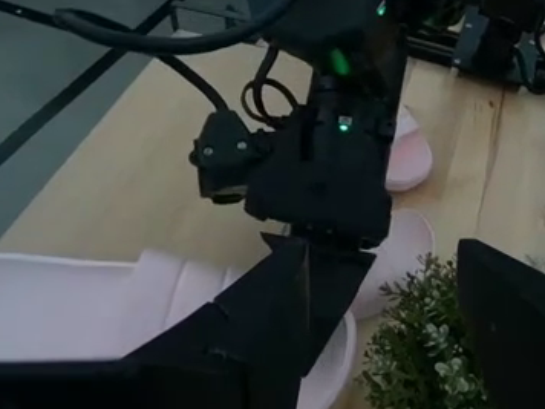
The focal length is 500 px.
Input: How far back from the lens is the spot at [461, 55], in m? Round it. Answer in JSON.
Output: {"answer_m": 0.73}
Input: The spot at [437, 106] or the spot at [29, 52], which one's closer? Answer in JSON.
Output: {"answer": "spot at [437, 106]"}
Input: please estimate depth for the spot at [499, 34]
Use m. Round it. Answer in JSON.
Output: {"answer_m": 0.68}
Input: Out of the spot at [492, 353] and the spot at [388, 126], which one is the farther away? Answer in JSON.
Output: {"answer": "spot at [388, 126]"}
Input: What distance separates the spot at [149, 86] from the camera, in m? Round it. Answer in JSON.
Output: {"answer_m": 0.54}
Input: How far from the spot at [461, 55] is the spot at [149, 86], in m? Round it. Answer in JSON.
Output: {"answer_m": 0.47}
